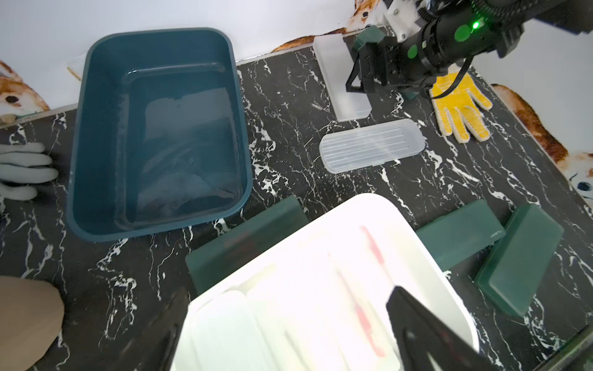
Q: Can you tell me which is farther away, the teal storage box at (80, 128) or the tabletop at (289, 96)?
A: The tabletop.
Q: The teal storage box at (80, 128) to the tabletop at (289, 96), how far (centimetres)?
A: 36.1 centimetres.
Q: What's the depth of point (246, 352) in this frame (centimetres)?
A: 26.5 centimetres.
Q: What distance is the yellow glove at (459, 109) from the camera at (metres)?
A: 0.477 metres.
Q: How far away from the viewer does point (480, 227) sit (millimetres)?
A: 370 millimetres.
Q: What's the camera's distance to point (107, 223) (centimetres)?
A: 32.0 centimetres.
